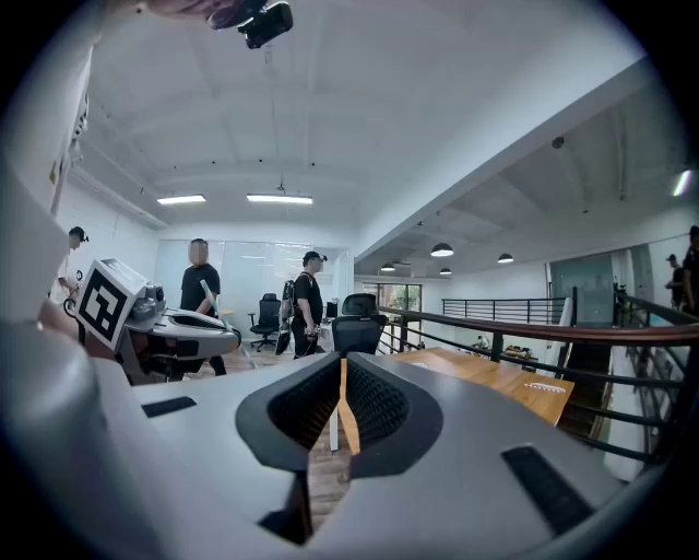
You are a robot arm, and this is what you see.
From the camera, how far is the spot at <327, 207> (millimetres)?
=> 4145 mm
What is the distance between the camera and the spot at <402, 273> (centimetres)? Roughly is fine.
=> 668 cm
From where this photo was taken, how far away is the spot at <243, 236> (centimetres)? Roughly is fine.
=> 366 cm
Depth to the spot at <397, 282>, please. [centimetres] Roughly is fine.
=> 686 cm
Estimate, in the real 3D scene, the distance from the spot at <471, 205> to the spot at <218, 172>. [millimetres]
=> 6248 mm
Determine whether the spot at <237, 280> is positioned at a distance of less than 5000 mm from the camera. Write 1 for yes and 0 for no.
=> 1
